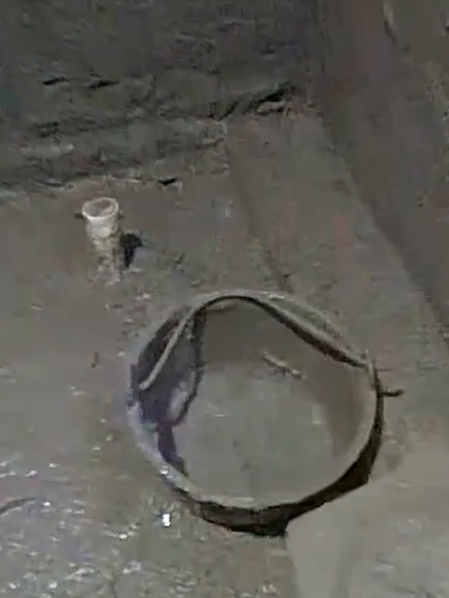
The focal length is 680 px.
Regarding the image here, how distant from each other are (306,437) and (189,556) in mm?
205

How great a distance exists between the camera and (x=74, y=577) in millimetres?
771

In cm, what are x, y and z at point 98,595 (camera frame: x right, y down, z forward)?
(-14.1, 33.4, 76.1)

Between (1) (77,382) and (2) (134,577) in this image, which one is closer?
(2) (134,577)

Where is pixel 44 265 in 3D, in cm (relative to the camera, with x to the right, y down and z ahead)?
(-27.9, -5.1, 106.8)

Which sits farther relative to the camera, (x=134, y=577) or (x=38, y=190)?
(x=38, y=190)

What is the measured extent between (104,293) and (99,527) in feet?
1.199

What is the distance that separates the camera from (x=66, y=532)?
80.0 cm

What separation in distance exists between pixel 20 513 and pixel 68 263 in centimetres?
39.9

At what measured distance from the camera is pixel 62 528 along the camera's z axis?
0.803 meters

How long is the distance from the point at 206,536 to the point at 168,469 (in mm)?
159

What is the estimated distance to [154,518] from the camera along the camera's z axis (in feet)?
2.641

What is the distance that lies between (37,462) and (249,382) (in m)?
0.287

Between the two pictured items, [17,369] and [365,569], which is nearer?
[365,569]

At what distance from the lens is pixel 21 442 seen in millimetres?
881

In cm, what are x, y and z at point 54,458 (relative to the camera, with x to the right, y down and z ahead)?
(-21.4, 20.2, 86.2)

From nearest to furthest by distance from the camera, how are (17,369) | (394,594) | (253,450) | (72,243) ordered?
(394,594)
(253,450)
(17,369)
(72,243)

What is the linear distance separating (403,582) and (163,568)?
0.397 metres

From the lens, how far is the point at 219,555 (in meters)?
0.781

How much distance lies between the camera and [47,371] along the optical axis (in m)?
0.952

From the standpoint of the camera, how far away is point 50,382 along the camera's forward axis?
0.939 m

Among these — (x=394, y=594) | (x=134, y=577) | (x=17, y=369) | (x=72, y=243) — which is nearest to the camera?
(x=394, y=594)

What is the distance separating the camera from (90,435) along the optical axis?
0.872 m
